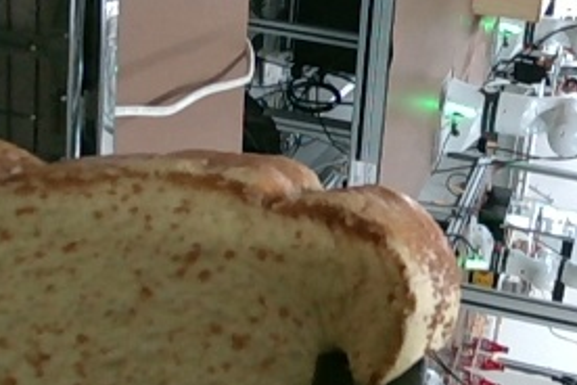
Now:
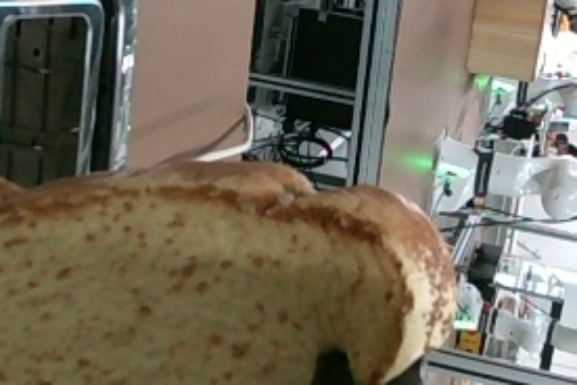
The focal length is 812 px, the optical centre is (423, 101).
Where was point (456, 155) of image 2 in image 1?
[463, 96]
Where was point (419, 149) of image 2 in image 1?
[425, 90]
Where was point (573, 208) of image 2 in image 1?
out of view
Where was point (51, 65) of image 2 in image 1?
out of view
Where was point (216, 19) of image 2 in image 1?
out of view
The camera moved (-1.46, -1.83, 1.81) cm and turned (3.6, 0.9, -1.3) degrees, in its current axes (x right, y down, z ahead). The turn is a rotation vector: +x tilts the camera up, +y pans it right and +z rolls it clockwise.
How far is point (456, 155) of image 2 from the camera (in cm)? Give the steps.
Same point in image 1: (463, 96)
Lens distortion: small
Without the rotation = (463, 96) rotated by (-3.6, -0.9, 1.3) degrees = (450, 148)
Shift in y = 148 - 155 = -7 px, too small to triangulate
Depth by eye ≈ 207.4 cm
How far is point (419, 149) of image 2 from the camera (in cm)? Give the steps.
Same point in image 1: (425, 90)
Lens distortion: small
Without the rotation = (425, 90) rotated by (-3.6, -0.9, 1.3) degrees = (412, 141)
Shift in y = 141 - 149 = -8 px, too small to triangulate
Depth by eye ≈ 179.7 cm
